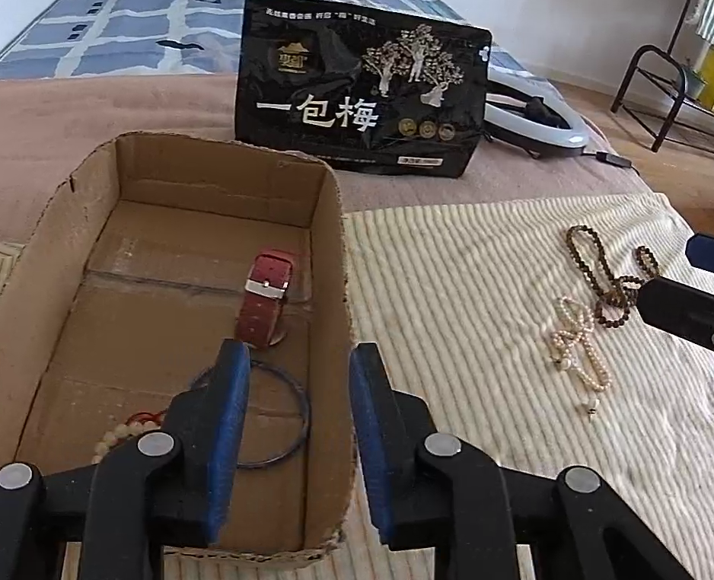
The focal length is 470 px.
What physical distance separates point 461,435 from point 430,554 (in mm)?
78

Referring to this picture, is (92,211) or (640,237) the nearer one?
(92,211)

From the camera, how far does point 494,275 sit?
377 mm

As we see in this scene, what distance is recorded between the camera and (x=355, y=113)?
0.405m

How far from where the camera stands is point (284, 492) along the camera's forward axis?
0.225 m

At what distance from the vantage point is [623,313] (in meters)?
0.384

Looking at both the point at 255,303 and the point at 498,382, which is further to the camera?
the point at 498,382

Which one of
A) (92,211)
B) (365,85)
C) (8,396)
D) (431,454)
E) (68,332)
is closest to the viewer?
(431,454)

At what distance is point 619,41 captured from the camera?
5.882 feet

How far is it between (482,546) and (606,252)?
452 mm

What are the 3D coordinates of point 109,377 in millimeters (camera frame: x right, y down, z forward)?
(-137, 53, 237)

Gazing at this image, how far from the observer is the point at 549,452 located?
278 millimetres

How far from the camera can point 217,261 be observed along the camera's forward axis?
0.313 metres

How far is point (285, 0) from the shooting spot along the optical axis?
1.115 feet

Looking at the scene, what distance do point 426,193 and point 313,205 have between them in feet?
0.458

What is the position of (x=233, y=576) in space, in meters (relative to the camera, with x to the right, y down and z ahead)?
(-0.054, 0.142, 0.192)

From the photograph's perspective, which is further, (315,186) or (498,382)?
(315,186)

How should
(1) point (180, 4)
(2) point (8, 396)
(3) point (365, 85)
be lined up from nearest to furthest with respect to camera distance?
(2) point (8, 396) < (3) point (365, 85) < (1) point (180, 4)

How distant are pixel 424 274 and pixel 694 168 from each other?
2042 millimetres

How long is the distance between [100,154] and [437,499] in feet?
0.999

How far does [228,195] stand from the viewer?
0.336 m

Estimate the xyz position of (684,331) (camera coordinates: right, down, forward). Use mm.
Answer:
(123, 19, 144)

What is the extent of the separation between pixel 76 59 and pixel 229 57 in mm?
225
